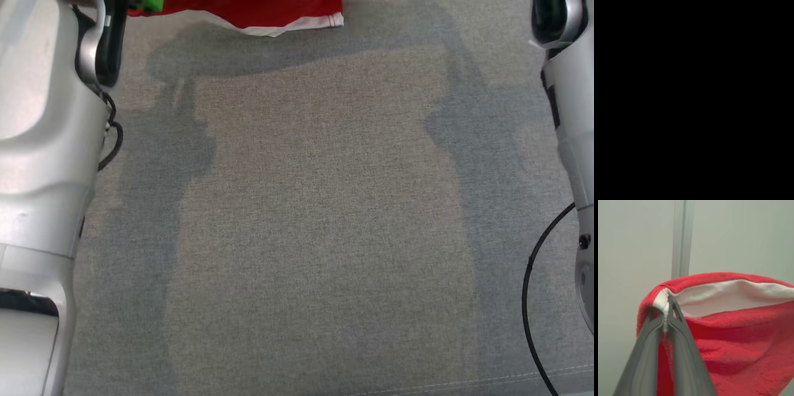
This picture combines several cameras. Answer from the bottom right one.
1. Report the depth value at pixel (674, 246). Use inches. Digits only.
19
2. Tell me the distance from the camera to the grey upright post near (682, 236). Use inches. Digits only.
19
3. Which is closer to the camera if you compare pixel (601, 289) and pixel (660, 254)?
pixel (601, 289)
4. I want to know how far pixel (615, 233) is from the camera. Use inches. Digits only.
15
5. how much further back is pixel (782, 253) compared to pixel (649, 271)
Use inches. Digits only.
11
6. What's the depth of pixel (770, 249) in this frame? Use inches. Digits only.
27
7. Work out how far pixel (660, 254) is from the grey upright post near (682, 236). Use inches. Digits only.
4
